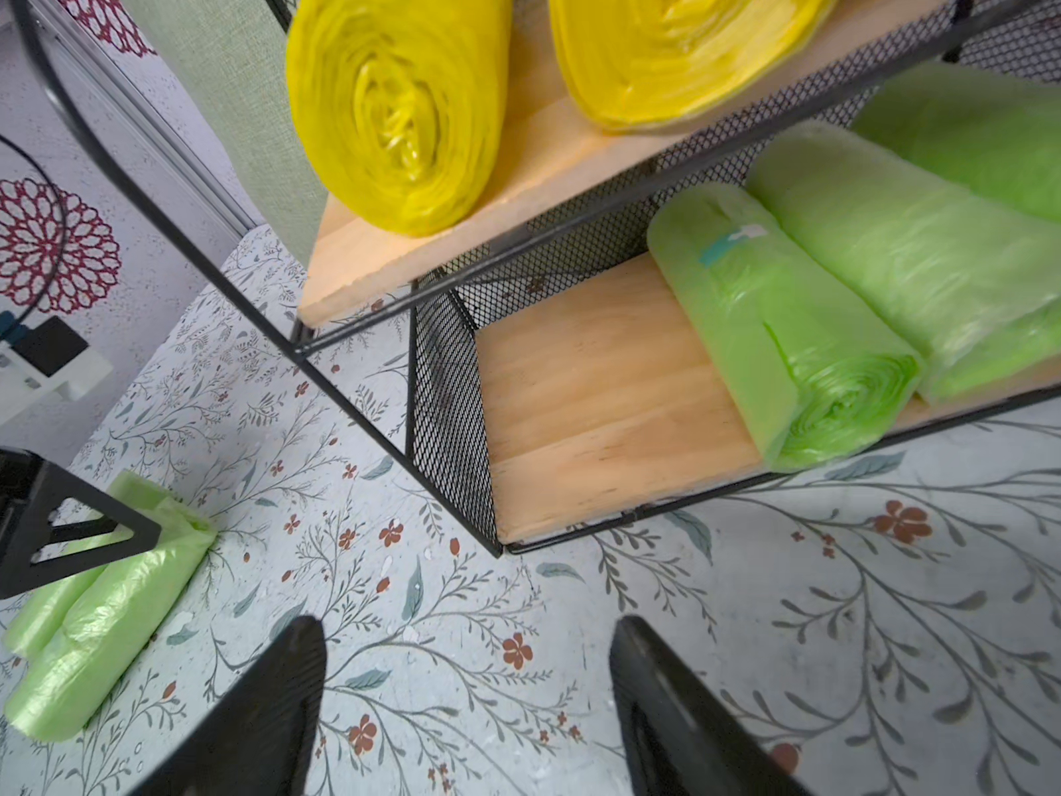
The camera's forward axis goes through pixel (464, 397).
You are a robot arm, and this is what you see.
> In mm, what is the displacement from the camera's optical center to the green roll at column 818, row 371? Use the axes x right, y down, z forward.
121, -6, 152
